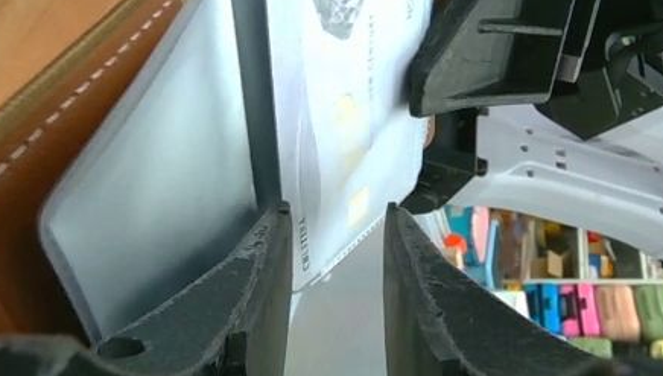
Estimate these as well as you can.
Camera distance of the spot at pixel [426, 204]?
45.4 cm.
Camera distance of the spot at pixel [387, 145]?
17.1 cm.
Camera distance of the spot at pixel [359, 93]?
15.0 cm.
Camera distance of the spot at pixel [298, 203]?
14.4 cm.
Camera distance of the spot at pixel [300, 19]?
12.0 cm.
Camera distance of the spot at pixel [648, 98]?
33.8 cm.
